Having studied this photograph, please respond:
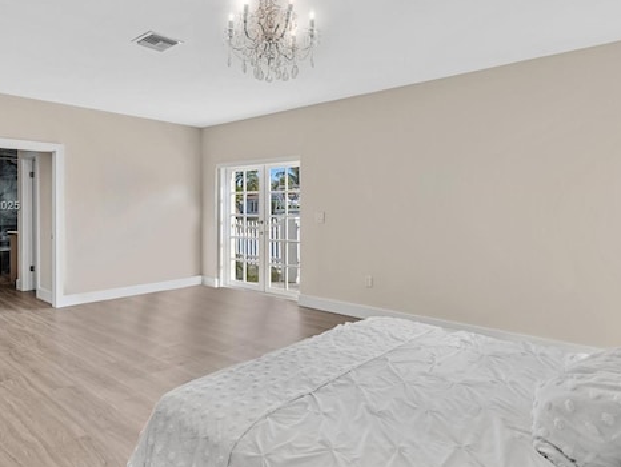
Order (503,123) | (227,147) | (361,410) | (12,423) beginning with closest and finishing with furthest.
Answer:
(361,410), (12,423), (503,123), (227,147)

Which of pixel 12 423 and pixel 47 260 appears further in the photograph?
pixel 47 260

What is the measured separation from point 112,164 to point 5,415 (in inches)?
154

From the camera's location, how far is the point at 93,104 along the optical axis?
517 centimetres

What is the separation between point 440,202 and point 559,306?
54.9 inches

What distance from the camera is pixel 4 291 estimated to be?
614cm

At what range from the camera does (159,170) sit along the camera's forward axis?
20.7 ft

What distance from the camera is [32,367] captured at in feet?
10.9

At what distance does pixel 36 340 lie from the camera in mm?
3960

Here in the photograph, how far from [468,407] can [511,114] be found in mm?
3235

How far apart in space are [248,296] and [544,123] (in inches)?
165

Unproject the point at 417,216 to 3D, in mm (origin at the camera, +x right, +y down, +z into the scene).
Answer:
(1156, -197, 4676)

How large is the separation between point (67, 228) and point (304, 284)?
3246mm

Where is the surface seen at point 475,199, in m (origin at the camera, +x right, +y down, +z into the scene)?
(1.62, -0.35, 4.29)

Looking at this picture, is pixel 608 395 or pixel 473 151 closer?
pixel 608 395

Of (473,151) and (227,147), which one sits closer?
(473,151)

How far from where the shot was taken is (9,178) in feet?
24.1

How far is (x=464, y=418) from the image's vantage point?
5.17 ft

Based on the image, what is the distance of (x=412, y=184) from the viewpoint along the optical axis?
185 inches

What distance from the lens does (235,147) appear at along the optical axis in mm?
6431

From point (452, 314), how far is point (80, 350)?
364 centimetres

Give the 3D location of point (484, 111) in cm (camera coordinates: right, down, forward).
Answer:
(169, -121, 417)

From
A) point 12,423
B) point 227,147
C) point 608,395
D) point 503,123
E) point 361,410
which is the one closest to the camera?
point 608,395
